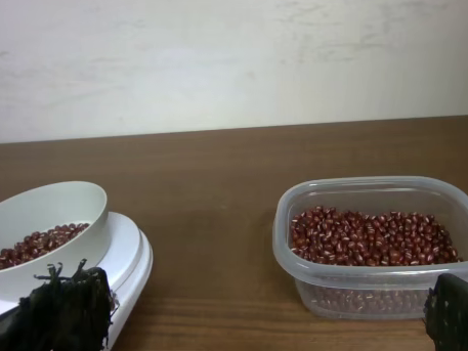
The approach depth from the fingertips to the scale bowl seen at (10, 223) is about 18.6cm.
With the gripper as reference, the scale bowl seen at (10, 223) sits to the left.
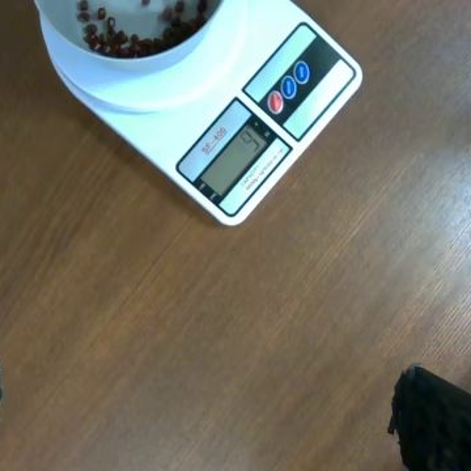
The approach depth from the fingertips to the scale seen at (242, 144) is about 23.2cm.
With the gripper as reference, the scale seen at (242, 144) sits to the right.
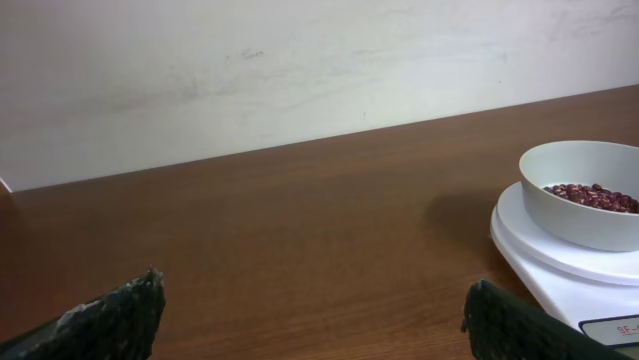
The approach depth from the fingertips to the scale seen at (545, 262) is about 13.7cm.
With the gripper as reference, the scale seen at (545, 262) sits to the right.
